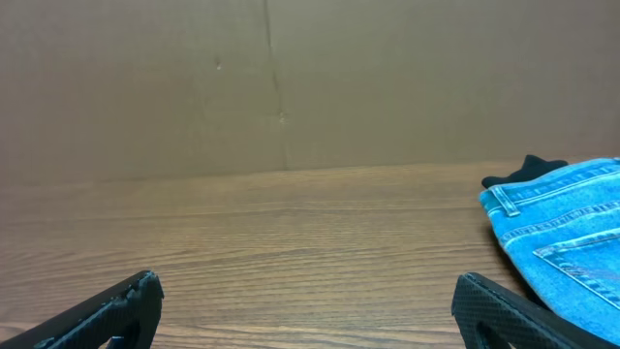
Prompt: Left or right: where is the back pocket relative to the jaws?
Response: right

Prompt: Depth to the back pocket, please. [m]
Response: 0.300

